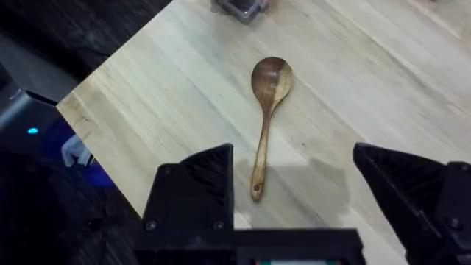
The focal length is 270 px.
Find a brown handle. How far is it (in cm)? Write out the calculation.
Pixel: (260, 159)
Endpoints: (254, 200), (266, 117)
Size in the image = √((266 - 254)² + (200 - 117)²) = 84 px
True size ≈ 13.7 cm
Depth = focal length · true size / size in the image = 270 · 13.7 / 84 = 44.0 cm
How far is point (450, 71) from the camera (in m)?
0.438
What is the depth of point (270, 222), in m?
0.426
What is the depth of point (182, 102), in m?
0.488
